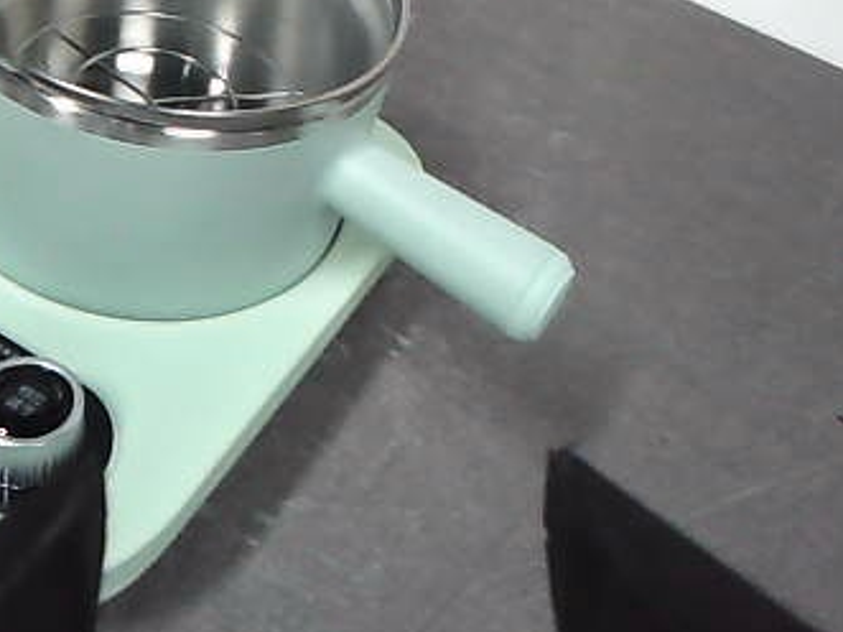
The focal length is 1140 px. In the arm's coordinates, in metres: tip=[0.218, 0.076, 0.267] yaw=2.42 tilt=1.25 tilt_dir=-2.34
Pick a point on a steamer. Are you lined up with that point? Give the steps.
Steamer: pixel (156, 177)
Where the gripper would land if lowered vertically: below the picture
Offset right in the picture: about -0.032 m
Offset up in the picture: about 0.193 m
Picture right, in the arm's axes = (cos(yaw), sin(yaw)) = (cos(2.42), sin(2.42)) = (-0.751, 0.661)
Picture up, in the arm's axes = (-sin(yaw), cos(yaw)) = (-0.661, -0.751)
Move = offset right * picture right + offset up * picture up = -0.032 * (-0.751, 0.661) + 0.193 * (-0.661, -0.751) = (-0.104, -0.166) m
Target = tip + move = (0.218, 0.076) + (-0.104, -0.166) = (0.114, -0.090) m
Distance to move = sqrt((-0.104)^2 + (-0.166)^2) = 0.196 m
Lined up (within 0.02 m)? 0.196 >= 0.02, so no
